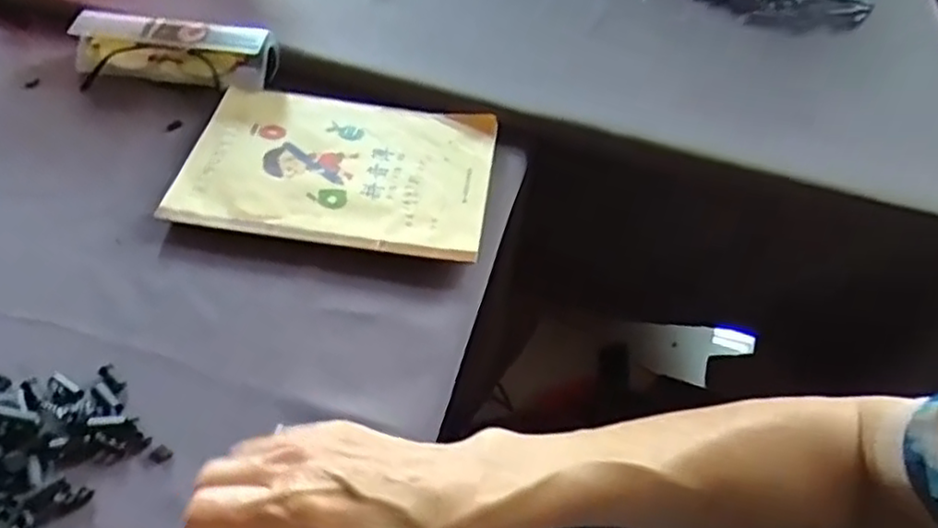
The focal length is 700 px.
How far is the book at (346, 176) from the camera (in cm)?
49.2
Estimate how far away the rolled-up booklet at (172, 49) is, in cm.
54.8
